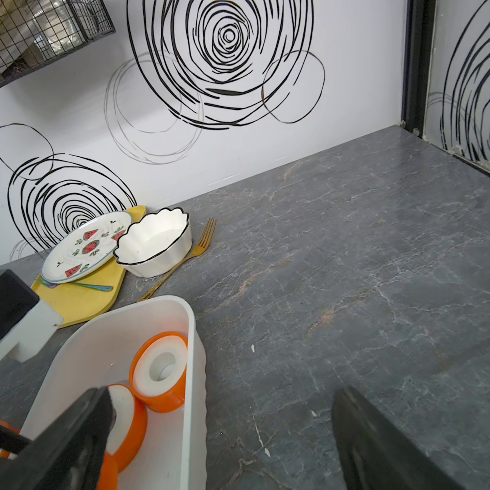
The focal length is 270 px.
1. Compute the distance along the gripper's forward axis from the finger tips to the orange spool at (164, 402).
10.9 cm
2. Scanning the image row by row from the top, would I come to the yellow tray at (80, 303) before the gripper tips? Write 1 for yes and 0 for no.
1
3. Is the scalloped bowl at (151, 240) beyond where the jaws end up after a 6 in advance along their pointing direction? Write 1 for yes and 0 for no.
1
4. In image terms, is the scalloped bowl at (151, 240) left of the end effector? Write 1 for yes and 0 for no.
1
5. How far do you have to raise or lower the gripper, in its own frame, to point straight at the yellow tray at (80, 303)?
down 20.4 cm
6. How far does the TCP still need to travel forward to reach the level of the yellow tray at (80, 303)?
31.0 cm
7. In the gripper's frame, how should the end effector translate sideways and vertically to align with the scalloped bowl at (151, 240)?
left 13.5 cm, down 13.8 cm
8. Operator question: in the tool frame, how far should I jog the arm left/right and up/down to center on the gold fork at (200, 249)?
left 3.8 cm, down 12.3 cm
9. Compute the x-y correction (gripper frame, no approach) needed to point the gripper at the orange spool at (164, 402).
left 5.5 cm, down 15.6 cm
